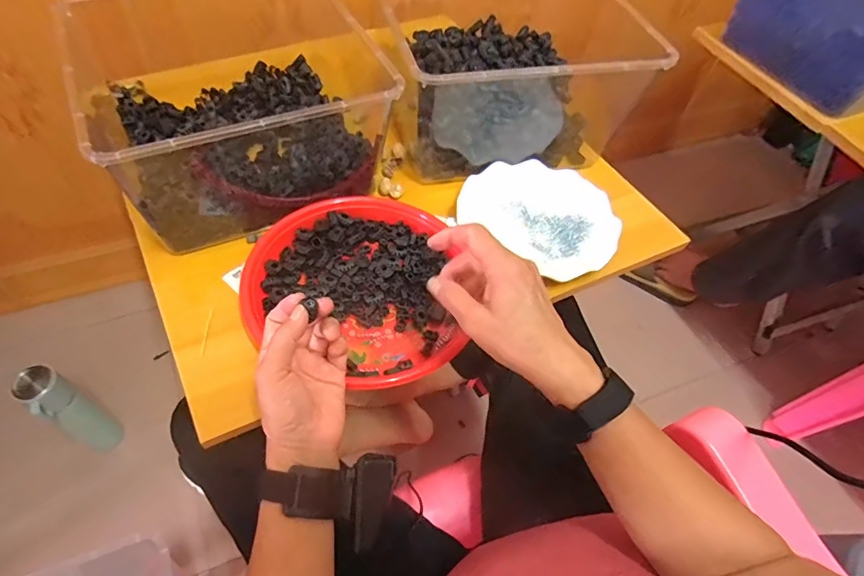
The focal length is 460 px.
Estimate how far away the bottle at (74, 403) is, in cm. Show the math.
Edge pixels: (18, 373), (119, 444)
Actual span ≈ 22.1 cm
Span in pixels = √((119 − 18)² + (444 − 373)²) = 123 px
Depth = focal length × actual span / span in pixels = 460 × 22.1 / 123 = 82.7 cm
